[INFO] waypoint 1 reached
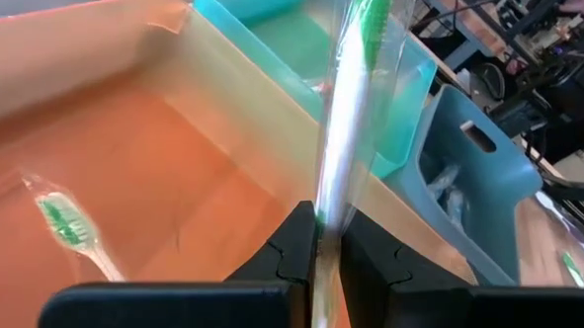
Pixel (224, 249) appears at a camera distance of 18.3 cm.
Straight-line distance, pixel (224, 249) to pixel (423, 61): 33.8 cm.
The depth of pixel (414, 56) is 39.4 cm.
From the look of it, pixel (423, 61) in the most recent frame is 39.2 cm from the camera.
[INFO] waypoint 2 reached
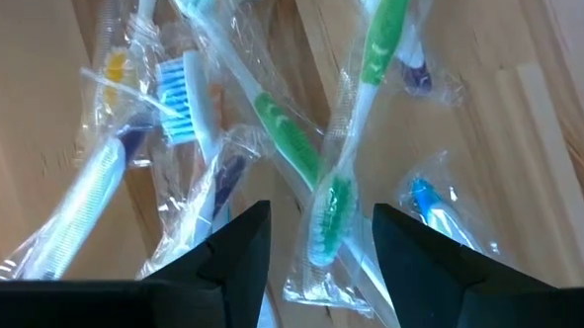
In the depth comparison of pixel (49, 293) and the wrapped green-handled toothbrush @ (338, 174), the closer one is pixel (49, 293).
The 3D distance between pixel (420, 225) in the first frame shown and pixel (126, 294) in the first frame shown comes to 18.4 cm.
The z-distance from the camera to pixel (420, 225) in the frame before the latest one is 19.0 cm.
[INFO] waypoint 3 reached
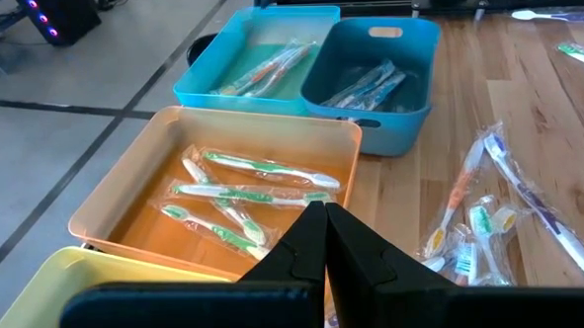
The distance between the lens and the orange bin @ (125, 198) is 36.4 cm.
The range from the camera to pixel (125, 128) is 194.8 cm.
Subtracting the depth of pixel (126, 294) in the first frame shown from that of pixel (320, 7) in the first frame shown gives 37.6 cm.
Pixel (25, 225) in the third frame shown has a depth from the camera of 153.7 cm.
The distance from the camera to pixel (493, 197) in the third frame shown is 30.0 cm.
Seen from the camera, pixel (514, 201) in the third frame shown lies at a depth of 31.6 cm.
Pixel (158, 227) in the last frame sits 35.9 cm from the camera.
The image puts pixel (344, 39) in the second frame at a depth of 12.8 cm.
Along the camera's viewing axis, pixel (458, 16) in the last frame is 57.2 cm out.
